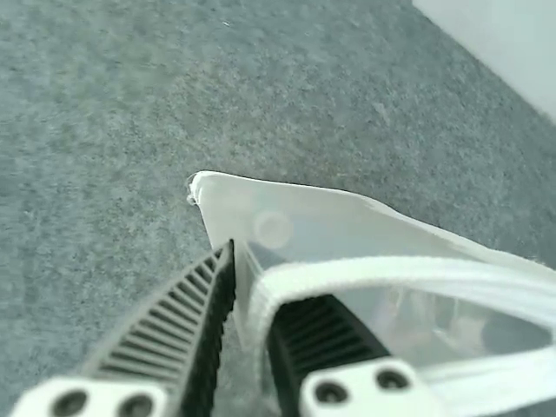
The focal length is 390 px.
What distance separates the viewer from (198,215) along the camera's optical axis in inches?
11.51

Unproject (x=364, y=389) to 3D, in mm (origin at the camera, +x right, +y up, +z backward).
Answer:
(16, -32, -70)

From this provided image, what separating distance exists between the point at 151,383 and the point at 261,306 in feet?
0.112

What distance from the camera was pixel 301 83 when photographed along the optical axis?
354mm

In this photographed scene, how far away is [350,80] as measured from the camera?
14.70 inches

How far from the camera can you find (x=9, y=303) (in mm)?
248

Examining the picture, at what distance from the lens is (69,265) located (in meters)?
0.262

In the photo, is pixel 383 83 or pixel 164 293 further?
pixel 383 83

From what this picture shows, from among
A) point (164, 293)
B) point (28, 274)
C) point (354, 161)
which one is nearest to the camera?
point (164, 293)

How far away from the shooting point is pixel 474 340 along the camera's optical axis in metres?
0.314

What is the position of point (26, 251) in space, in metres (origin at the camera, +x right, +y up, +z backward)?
(-0.164, -0.025, -0.257)

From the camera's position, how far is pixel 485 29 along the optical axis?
0.415 m

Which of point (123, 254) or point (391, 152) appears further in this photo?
point (391, 152)

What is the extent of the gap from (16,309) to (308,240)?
7.90 inches

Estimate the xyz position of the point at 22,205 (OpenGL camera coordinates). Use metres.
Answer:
(-0.170, 0.005, -0.261)

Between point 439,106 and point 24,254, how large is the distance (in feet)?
1.261

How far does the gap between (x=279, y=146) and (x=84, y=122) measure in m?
0.149

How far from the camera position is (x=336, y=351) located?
0.085m

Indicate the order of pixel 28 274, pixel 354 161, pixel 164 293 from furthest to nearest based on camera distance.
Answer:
pixel 354 161 → pixel 28 274 → pixel 164 293

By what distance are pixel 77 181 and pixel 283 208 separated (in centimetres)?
15.0

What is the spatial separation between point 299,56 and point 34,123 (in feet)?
0.736

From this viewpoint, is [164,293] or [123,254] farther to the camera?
[123,254]

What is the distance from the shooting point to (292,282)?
0.099 metres
